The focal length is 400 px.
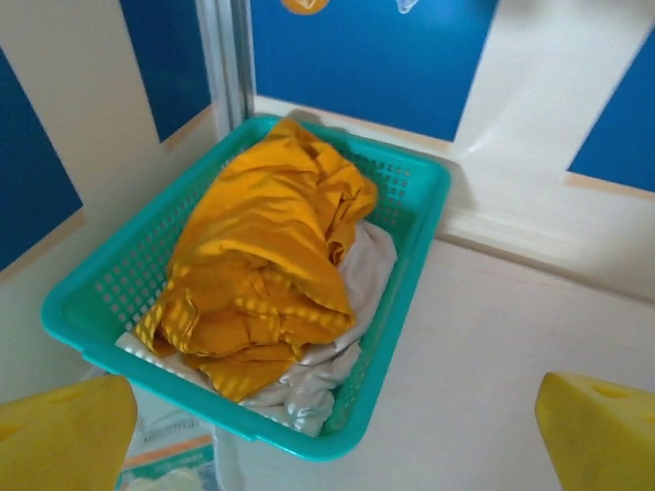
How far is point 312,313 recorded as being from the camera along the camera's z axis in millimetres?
377

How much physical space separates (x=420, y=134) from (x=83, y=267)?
1.198ft

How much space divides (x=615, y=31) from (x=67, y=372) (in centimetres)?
57.7

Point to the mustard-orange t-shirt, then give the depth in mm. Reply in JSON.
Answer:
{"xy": [256, 256], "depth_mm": 377}

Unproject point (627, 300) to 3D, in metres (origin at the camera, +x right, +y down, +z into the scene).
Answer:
(0.356, 0.066, 0.473)

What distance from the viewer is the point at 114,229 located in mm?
389

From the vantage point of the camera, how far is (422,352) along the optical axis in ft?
1.35

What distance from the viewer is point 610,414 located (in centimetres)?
7.0

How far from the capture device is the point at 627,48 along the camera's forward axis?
13.42 inches

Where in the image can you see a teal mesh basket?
(415,220)

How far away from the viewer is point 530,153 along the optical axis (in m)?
0.43

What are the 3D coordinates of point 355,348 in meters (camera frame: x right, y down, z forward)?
(0.025, 0.095, 0.369)

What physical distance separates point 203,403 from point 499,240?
414mm

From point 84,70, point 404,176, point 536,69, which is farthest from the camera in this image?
point 404,176

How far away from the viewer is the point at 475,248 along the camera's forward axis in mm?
529

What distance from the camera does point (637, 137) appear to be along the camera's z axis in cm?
38.3

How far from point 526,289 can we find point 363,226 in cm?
20.8

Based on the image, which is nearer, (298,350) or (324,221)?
(298,350)

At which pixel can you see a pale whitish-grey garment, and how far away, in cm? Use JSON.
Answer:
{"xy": [353, 297], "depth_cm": 40.4}

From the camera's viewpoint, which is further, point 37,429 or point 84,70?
point 84,70
